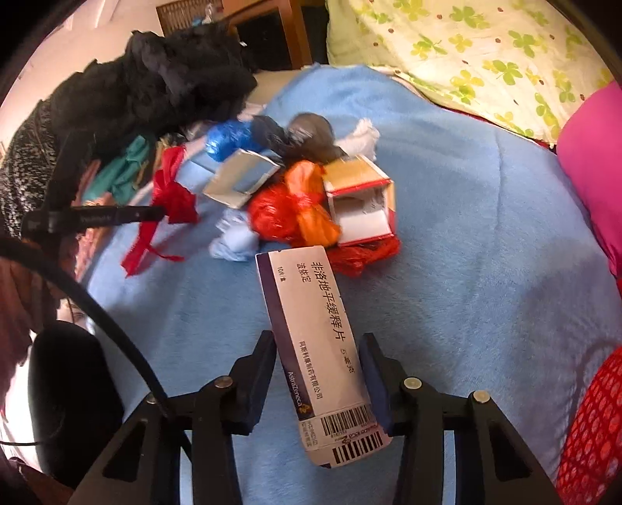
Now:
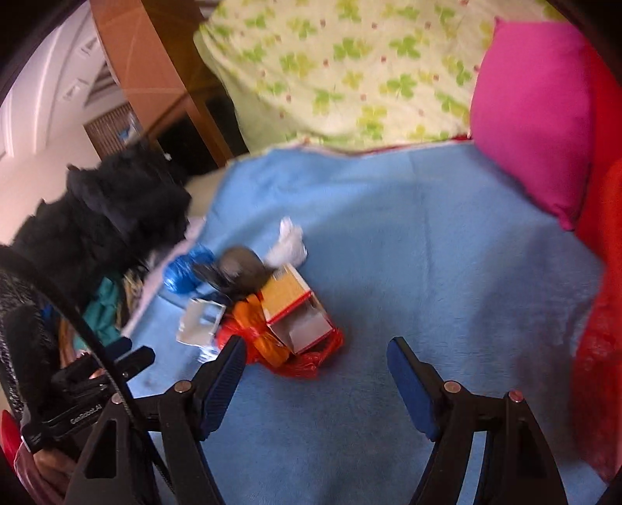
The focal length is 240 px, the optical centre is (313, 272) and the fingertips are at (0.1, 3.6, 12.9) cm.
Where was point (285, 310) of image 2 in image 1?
[351, 187]
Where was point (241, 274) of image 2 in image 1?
[312, 138]
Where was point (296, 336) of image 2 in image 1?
[347, 225]
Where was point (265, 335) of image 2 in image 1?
[317, 208]
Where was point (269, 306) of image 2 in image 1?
[332, 180]
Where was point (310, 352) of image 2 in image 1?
[359, 247]
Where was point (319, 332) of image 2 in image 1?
[375, 231]
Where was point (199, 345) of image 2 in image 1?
[230, 205]
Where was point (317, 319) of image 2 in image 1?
[377, 216]
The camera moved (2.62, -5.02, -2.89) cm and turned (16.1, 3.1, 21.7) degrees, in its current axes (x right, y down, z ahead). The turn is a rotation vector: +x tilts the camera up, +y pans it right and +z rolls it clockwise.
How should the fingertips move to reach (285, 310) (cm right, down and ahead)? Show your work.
In image 1: (351, 187)
Lens distortion: too large to triangulate
Depth ≈ 19.4 cm
Right of the camera = (x - centre x) · depth / focal length = (285 - 313) · 19.4 / 240 = -2.3 cm
Down from the camera = (y - centre y) · depth / focal length = (310 - 272) · 19.4 / 240 = 3.1 cm
From the fingertips = (right, down, depth) - fingertips = (-2.3, 3.1, 19.4) - (0.1, 3.6, 12.9) = (-2.4, -0.5, 6.5) cm
Between the fingers? no
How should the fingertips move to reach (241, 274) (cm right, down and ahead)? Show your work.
In image 1: (312, 138)
Lens distortion: too large to triangulate
Depth ≈ 22.6 cm
Right of the camera ≈ -7.0 cm
Down from the camera ≈ 0.2 cm
From the fingertips = (right, down, depth) - fingertips = (-7.0, 0.2, 22.6) - (0.1, 3.6, 12.9) = (-7.1, -3.4, 9.7) cm
Between the fingers? no
